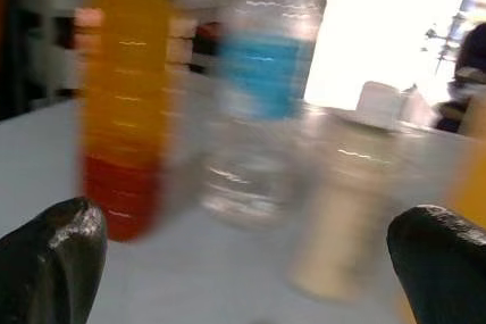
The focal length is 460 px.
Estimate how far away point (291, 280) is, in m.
0.298
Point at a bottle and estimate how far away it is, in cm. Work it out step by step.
Pixel: (271, 16)
Edge pixels: (220, 68), (304, 80)
Size in the image = sqrt((304 - 220)**2 + (80 - 68)**2) = 85 px
Real size ~ 5.8 cm
Distance from the camera = focal length * real size / size in the image = 460 * 5.8 / 85 = 31.4 cm
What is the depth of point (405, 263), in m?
0.095
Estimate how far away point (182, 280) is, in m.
0.286
